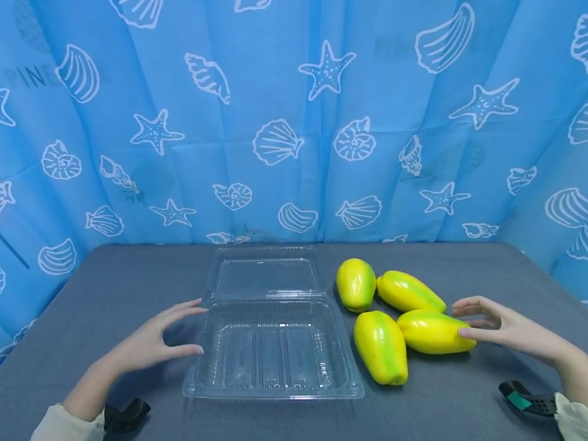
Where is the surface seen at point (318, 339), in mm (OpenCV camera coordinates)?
(39, 218, 492)

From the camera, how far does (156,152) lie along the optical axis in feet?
1.780

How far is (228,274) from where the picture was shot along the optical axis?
595mm

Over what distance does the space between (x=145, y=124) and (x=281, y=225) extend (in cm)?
37.1

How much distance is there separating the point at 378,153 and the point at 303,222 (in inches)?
8.62

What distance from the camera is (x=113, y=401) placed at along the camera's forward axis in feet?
1.150

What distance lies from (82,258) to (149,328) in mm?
420

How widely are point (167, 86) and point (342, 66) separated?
11.46 inches

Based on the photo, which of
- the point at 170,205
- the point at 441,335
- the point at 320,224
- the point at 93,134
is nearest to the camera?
the point at 441,335

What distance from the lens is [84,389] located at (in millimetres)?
310

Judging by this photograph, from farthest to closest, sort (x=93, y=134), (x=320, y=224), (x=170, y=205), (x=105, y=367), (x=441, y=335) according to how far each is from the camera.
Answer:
(x=320, y=224) → (x=170, y=205) → (x=93, y=134) → (x=441, y=335) → (x=105, y=367)

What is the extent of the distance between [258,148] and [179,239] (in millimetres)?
335

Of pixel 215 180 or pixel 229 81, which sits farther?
pixel 215 180

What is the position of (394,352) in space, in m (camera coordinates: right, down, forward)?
(0.134, 0.201, 0.423)

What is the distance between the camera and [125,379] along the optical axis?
388mm

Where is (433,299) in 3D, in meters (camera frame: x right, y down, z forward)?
(0.226, 0.146, 0.521)

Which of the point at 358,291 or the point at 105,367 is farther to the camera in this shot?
the point at 358,291

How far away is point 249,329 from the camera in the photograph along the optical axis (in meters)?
0.501

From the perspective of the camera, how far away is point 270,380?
0.428 meters

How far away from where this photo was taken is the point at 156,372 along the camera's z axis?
415 millimetres

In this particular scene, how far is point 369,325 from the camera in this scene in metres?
0.463

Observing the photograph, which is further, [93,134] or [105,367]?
[93,134]

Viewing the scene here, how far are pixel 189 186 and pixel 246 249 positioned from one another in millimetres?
209
